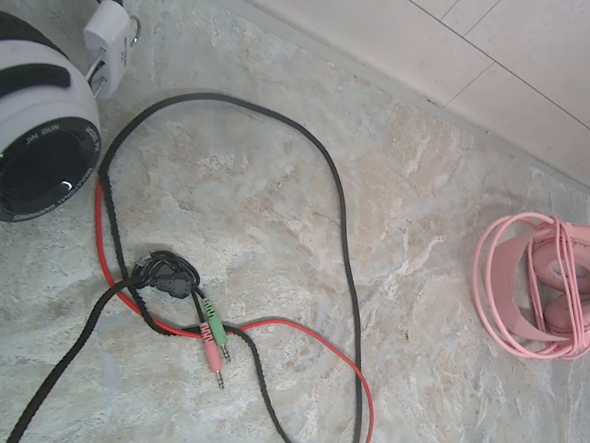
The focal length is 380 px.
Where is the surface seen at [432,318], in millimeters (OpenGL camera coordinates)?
(151, -100, -385)

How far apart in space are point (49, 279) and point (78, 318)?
0.029 m

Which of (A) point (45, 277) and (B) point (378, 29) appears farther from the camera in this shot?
(B) point (378, 29)

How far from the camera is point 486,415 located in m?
0.376

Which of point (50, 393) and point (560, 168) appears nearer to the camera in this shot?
point (50, 393)

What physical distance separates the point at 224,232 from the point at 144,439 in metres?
0.148

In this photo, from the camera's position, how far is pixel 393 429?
323mm

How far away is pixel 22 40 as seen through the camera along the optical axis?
0.212m

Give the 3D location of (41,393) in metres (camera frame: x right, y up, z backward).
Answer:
(-0.145, -0.096, -0.235)

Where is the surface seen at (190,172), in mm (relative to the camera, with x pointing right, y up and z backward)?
(-79, 33, -325)

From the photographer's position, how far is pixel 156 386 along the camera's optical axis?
10.34 inches

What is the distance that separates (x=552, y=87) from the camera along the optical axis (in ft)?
1.610

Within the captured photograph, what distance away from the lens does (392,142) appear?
0.441 meters

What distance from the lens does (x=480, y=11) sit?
1.356 ft

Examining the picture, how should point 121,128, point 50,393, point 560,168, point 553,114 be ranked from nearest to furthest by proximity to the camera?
point 50,393
point 121,128
point 553,114
point 560,168

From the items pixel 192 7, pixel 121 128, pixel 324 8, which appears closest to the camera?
pixel 121 128

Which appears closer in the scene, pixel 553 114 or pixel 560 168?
pixel 553 114

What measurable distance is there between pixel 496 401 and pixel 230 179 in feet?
1.215

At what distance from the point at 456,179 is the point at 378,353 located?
0.824 ft

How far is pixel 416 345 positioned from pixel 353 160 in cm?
19.3

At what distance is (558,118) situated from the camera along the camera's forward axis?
538 millimetres

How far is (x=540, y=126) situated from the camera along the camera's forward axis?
1.816 feet

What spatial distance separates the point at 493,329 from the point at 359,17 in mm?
365
